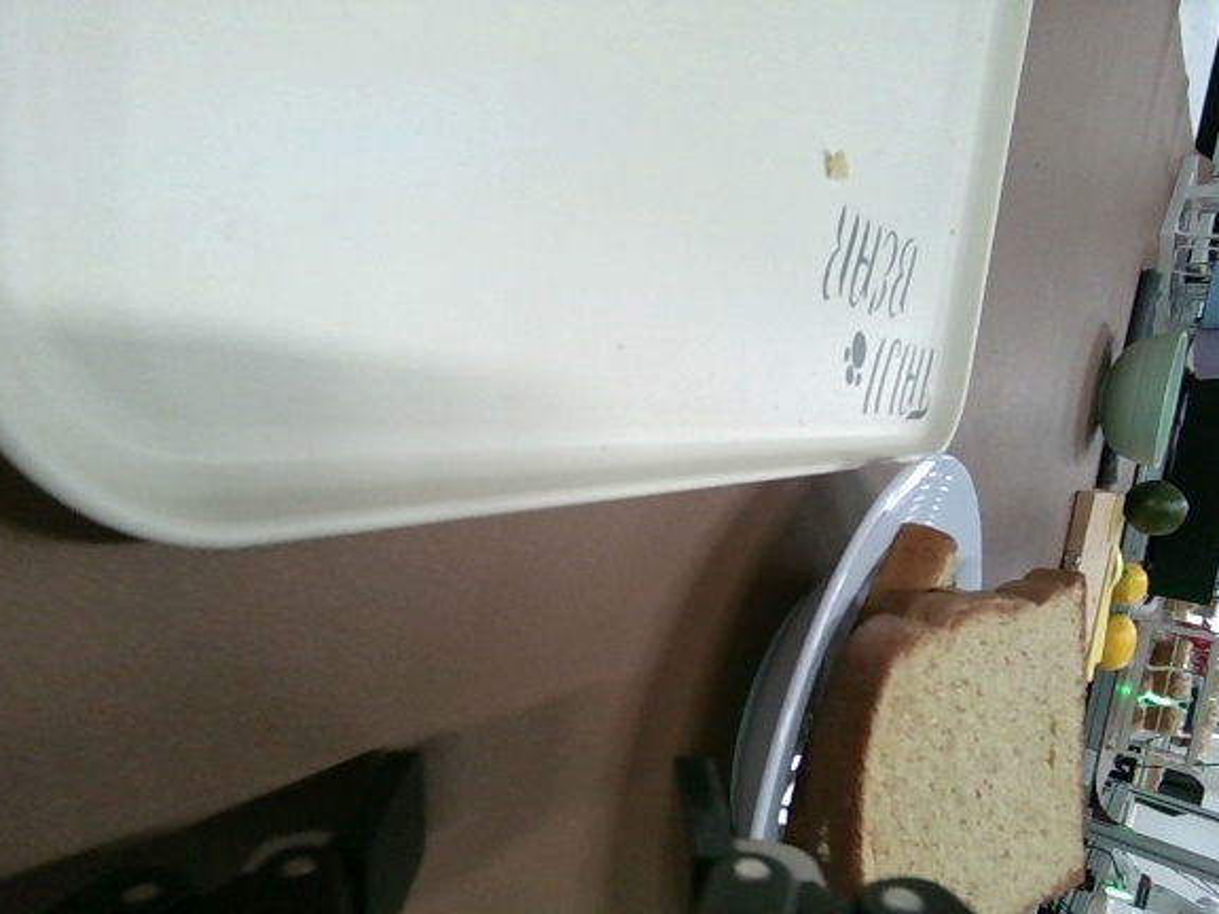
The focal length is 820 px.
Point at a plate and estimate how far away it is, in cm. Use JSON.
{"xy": [934, 491], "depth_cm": 29.1}
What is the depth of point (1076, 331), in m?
0.638
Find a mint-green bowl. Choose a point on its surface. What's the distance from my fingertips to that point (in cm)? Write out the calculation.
Where the fingertips would meet: pixel (547, 827), depth ≈ 16.4 cm
Mint-green bowl: pixel (1139, 390), depth ≈ 78.7 cm
Ahead = object depth - fingertip depth = 78.7 - 16.4 = 62.3 cm
Right of the fingertips ≈ 53.3 cm
Down from the fingertips ≈ -18.5 cm
Total distance = sqrt(ahead^2 + right^2 + down^2) = sqrt(62.3^2 + 53.3^2 + (-18.5)^2) = 84.1 cm
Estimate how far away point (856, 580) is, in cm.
24.4
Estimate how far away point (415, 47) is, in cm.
12.8
